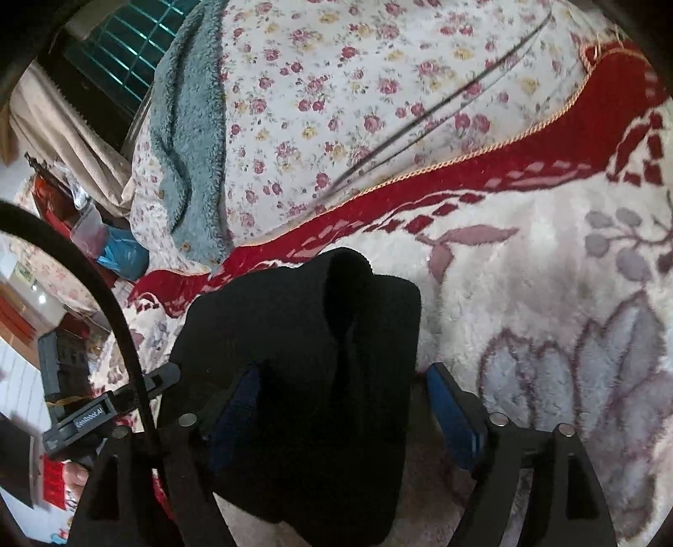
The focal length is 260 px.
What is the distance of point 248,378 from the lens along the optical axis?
103 mm

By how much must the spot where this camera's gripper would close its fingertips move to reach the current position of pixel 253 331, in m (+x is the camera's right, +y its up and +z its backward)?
(-0.049, 0.018, -0.010)

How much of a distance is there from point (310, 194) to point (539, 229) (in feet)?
1.100

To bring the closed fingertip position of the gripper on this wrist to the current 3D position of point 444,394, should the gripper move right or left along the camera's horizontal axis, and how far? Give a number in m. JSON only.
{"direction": "right", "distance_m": 0.041}

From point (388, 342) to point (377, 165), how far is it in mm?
295

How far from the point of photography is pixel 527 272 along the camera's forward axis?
0.123 meters

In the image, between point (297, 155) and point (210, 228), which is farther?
point (210, 228)

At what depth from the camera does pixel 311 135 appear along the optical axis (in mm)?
337

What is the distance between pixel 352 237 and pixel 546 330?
20.8cm

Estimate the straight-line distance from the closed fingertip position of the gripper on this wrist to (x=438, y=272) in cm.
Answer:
9.1

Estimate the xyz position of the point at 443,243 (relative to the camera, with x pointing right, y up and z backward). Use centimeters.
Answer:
(7.9, 4.2, -18.2)

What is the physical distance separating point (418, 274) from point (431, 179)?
172 millimetres

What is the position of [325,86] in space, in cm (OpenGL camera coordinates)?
(-2.0, 32.5, -29.9)

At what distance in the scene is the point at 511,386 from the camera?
3.83 inches

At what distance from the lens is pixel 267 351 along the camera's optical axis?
0.418 ft

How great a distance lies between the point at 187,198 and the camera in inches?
19.81

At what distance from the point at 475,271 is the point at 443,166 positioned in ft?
0.704

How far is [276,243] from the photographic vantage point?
0.425m

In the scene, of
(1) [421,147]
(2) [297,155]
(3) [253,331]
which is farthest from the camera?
(2) [297,155]

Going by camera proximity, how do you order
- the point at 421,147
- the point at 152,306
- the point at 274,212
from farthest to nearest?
the point at 152,306
the point at 274,212
the point at 421,147

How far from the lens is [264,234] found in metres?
0.475

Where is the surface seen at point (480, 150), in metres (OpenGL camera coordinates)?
(0.181, 0.190, -0.257)

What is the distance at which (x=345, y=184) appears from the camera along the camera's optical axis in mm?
358

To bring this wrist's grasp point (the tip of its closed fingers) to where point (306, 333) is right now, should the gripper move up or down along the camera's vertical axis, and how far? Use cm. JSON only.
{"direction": "up", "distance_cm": 2.1}

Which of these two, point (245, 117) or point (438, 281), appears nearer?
point (438, 281)

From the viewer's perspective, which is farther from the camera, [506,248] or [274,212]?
[274,212]

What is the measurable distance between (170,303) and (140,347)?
0.153 metres
